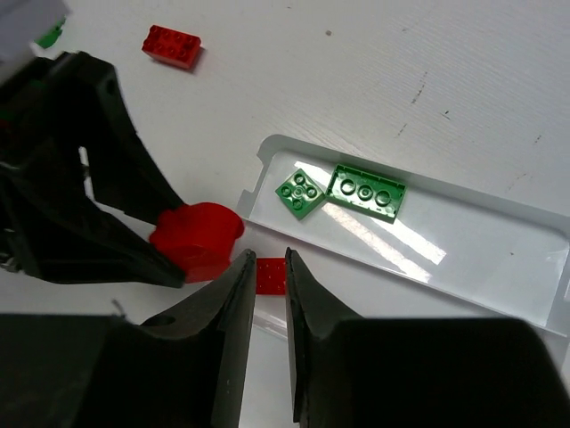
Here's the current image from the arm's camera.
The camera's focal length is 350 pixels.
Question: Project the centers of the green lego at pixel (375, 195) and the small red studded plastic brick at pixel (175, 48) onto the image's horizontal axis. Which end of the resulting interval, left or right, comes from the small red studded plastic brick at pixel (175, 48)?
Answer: left

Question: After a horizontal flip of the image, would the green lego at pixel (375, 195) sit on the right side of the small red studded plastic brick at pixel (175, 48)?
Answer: no

